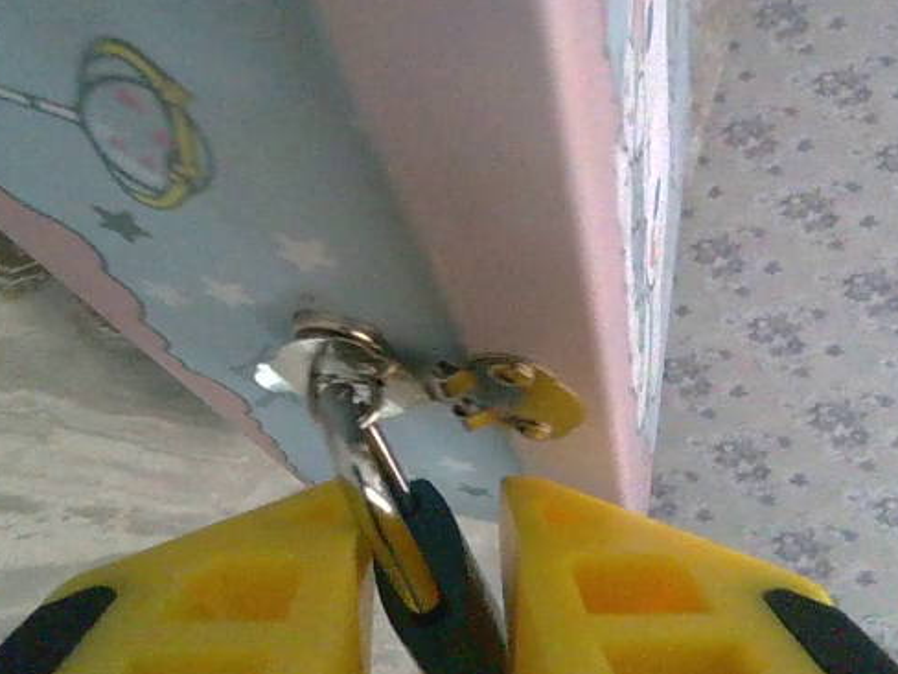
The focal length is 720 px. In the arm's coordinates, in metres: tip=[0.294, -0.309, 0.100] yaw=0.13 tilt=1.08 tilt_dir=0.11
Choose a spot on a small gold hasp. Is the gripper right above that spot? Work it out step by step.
Small gold hasp: pixel (525, 398)
Spot straight below the gripper: (24, 340)
Offset right in the picture ~ 0.006 m
Offset up in the picture ~ 0.018 m (measured parallel to the ground, though from here the point appears below the landing spot)
Picture right, in the arm's axes = (cos(yaw), sin(yaw)) = (cos(0.13), sin(0.13)) = (0.992, 0.130)
Picture up, in the arm's axes = (-sin(yaw), cos(yaw)) = (-0.130, 0.992)
Move = offset right * picture right + offset up * picture up = 0.006 * (0.992, 0.130) + 0.018 * (-0.130, 0.992) = (0.004, 0.019) m
New position = tip + move = (0.294, -0.309) + (0.004, 0.019) = (0.298, -0.290) m
Length of the move = sqrt(0.004**2 + 0.019**2) = 0.019 m
Lined up (within 0.02 m)? 0.019 < 0.02, so yes
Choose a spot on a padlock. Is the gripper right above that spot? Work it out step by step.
Padlock: pixel (435, 593)
Spot straight below the gripper: (24, 340)
Offset right in the picture ~ -0.013 m (measured parallel to the ground, though from here the point appears right of the landing spot)
Offset up in the picture ~ 0.006 m (measured parallel to the ground, though from here the point appears below the landing spot)
Picture right, in the arm's axes = (cos(yaw), sin(yaw)) = (cos(0.13), sin(0.13)) = (0.992, 0.130)
Picture up, in the arm's axes = (-sin(yaw), cos(yaw)) = (-0.130, 0.992)
Move = offset right * picture right + offset up * picture up = -0.013 * (0.992, 0.130) + 0.006 * (-0.130, 0.992) = (-0.014, 0.004) m
New position = tip + move = (0.294, -0.309) + (-0.014, 0.004) = (0.280, -0.305) m
Length of the move = sqrt((-0.014)**2 + 0.004**2) = 0.015 m
Lined up (within 0.02 m)? 0.015 < 0.02, so yes
